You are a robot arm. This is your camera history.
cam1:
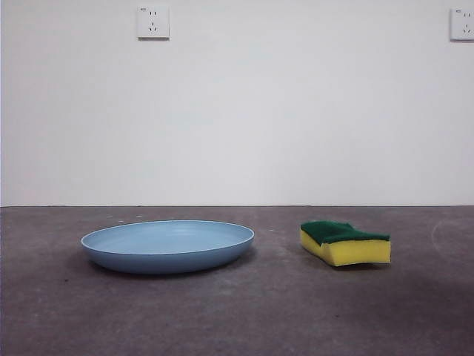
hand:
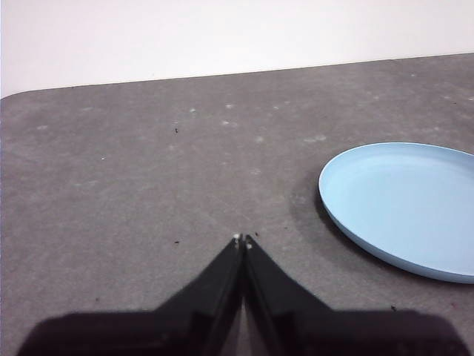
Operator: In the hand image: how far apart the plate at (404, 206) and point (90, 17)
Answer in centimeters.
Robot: Straight line: 64.9 centimetres.
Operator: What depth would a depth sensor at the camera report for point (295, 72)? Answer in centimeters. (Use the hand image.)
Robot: 74.8 centimetres.
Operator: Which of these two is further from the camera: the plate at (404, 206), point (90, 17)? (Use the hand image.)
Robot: I think point (90, 17).
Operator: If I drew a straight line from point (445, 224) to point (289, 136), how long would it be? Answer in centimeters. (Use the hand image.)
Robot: Straight line: 23.4 centimetres.
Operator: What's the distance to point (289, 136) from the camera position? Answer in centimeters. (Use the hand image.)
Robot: Close to 48.3 centimetres.
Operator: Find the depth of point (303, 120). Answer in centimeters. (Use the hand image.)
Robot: 52.9 centimetres from the camera.
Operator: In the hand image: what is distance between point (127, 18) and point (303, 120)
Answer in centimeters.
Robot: About 41.5 centimetres, straight-line.
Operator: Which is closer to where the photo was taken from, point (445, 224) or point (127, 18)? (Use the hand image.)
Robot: That's point (445, 224).
